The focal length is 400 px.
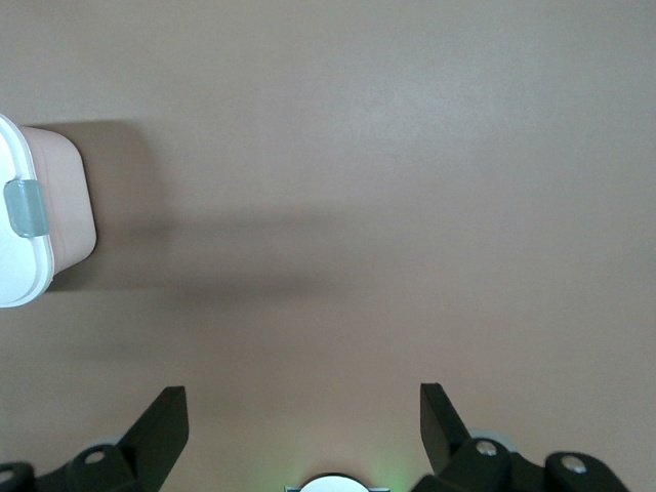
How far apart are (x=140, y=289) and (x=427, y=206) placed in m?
0.465

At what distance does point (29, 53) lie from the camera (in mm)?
559

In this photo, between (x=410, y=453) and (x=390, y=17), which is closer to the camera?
(x=390, y=17)

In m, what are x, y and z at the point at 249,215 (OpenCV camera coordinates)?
(-0.121, -0.048, 0.593)

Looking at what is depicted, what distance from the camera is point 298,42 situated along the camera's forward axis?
1.751ft

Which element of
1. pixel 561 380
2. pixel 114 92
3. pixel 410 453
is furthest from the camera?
pixel 410 453

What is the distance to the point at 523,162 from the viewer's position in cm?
55.1

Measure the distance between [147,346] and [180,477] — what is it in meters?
0.259

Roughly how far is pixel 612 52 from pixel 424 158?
27.2 centimetres

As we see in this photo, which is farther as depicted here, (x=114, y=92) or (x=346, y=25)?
(x=114, y=92)

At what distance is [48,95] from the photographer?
0.571 meters

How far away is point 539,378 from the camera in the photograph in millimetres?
625

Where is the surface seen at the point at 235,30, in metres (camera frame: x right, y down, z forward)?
(-0.129, -0.295, 0.535)

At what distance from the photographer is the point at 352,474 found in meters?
0.687

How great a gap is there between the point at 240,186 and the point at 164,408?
48.0 cm

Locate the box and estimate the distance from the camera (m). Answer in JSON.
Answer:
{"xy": [65, 200], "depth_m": 0.517}

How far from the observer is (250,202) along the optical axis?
58.9 cm

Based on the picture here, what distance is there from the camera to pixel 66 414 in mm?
695
